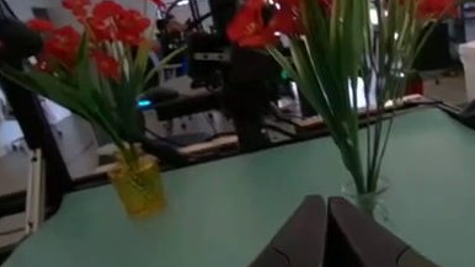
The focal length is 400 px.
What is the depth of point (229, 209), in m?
0.553
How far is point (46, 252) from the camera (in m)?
0.534
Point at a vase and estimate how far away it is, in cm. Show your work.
Pixel: (134, 179)
Edge pixels: (117, 191), (161, 183)
Span in pixels = sqrt((161 - 117)**2 + (191 - 183)**2) = 45 px
Physical span ~ 6.3 cm
Depth = focal length * physical span / span in pixels = 400 * 6.3 / 45 = 56.0 cm
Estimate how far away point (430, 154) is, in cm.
59.7
